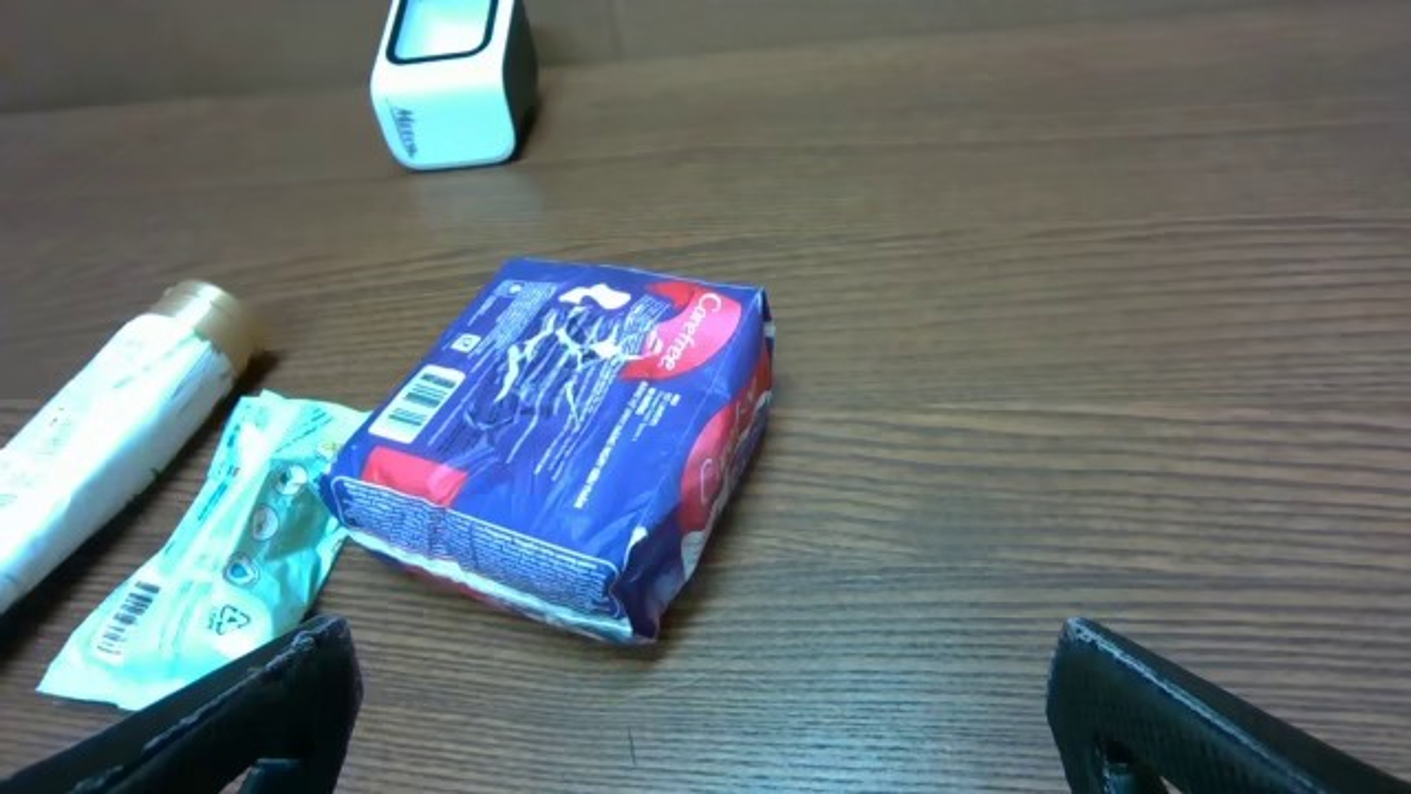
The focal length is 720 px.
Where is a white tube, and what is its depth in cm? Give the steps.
Position in the image: (104, 433)
Opposite edges: (56, 394), (147, 484)
Apparent size = √((147 − 56)² + (484 − 394)²) = 128 px
Physical size ≈ 5.3 cm
Depth = focal length × physical size / apparent size = 720 × 5.3 / 128 = 29.8 cm
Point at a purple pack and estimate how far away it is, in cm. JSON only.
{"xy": [536, 475], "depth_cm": 21.6}
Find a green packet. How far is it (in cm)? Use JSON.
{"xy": [223, 592], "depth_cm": 23.2}
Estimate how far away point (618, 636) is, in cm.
21.6
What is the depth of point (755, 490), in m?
0.271
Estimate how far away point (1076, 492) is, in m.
0.252
